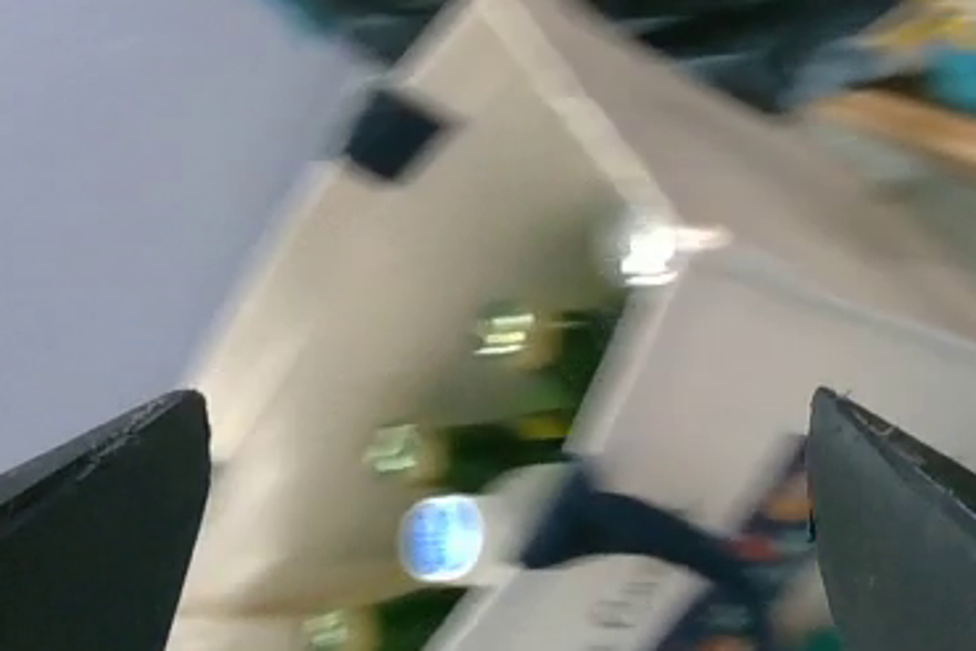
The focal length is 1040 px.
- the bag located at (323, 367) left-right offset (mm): left 85
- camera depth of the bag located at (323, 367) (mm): 425
